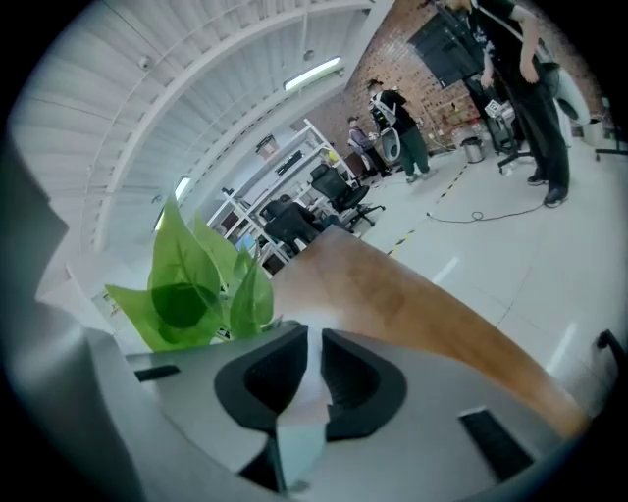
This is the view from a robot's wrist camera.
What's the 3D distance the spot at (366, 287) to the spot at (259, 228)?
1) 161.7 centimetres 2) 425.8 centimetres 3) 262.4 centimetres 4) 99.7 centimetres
3
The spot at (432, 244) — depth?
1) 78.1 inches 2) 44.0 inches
2
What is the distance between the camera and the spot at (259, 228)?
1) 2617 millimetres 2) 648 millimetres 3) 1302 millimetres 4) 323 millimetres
1
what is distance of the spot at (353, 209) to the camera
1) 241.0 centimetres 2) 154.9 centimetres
1
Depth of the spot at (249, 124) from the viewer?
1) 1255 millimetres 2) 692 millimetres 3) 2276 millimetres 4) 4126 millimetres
3
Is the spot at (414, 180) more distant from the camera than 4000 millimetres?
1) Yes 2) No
2
